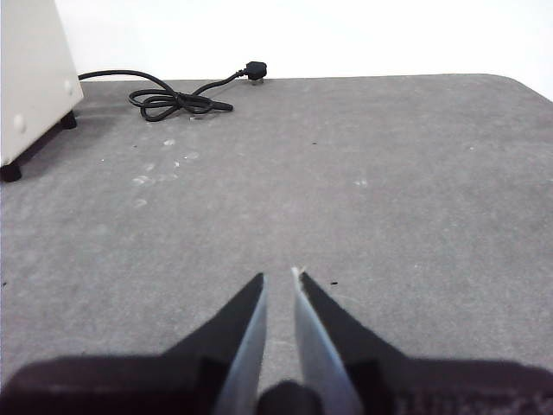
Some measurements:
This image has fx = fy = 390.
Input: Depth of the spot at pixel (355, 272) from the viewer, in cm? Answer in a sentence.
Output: The distance from the camera to the spot at pixel (355, 272) is 29.7 centimeters.
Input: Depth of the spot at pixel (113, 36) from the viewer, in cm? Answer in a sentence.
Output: The distance from the camera to the spot at pixel (113, 36) is 68.2 centimeters.
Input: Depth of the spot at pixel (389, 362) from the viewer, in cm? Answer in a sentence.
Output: The distance from the camera to the spot at pixel (389, 362) is 5.7 centimeters.
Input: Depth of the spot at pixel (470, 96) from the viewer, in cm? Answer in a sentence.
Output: The distance from the camera to the spot at pixel (470, 96) is 62.1 centimeters.
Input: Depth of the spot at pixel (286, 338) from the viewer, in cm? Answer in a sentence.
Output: The distance from the camera to the spot at pixel (286, 338) is 25.0 centimeters.
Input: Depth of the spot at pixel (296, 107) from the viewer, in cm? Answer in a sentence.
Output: The distance from the camera to the spot at pixel (296, 107) is 59.4 centimeters.
